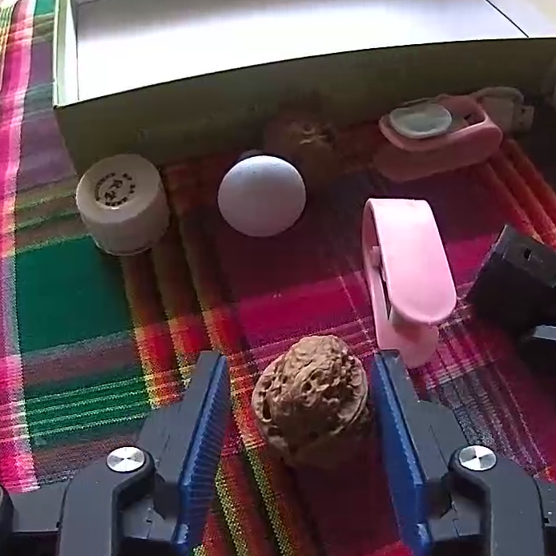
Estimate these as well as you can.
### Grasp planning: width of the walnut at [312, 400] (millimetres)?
28

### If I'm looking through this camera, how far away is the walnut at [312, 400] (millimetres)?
100

